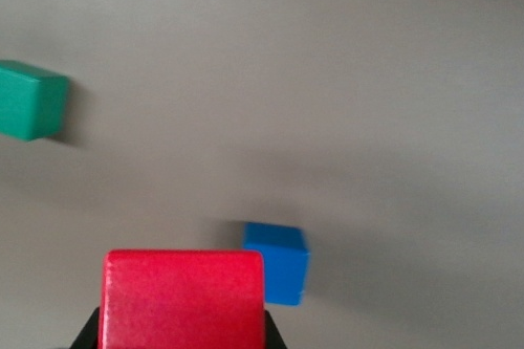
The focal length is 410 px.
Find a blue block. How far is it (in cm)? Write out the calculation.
Location: (281, 244)
Endpoints: (269, 302), (279, 225)
Size in the image = √((279 - 269)² + (302 - 225)²) = 78 px
Actual size ≈ 6.3 cm
Distance from the camera = focal length · actual size / size in the image = 410 · 6.3 / 78 = 33.1 cm
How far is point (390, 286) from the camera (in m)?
0.35
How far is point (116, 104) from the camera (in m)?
0.34
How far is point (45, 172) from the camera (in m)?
0.36
